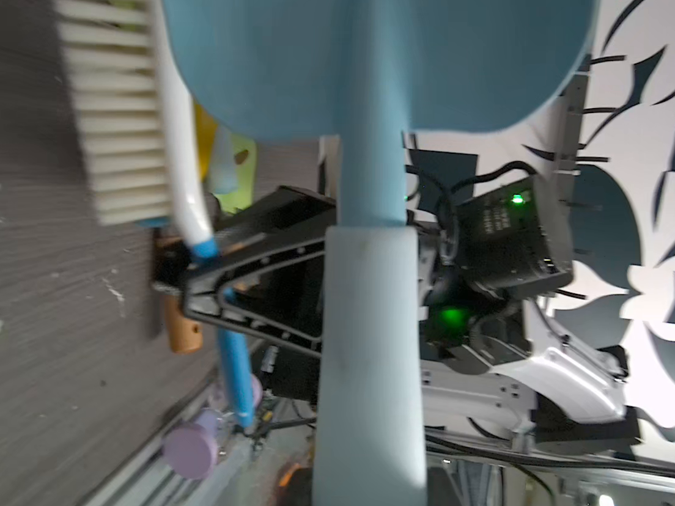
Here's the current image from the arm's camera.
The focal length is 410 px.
Note to self: check how much farther pixel (544, 335) is from the camera than pixel (392, 348).
~9.5 inches
Is pixel (491, 436) nearer to the point the photo was taken from than the light-blue hand trowel located at (372, 16)? (yes/no)
no
From where this photo was taken, how far away is pixel (671, 286)?
~28.0 inches
Measure pixel (45, 314) to the light-blue hand trowel located at (372, 16), straight line.
~8.7 inches
What's the distance from my viewpoint to pixel (45, 314)?
~8.7 inches
In terms of depth, which comes first from the camera: pixel (87, 0) or pixel (140, 375)?
pixel (87, 0)
Give an estimate of the distance between pixel (491, 436) and pixel (140, 375).
~14.7 inches
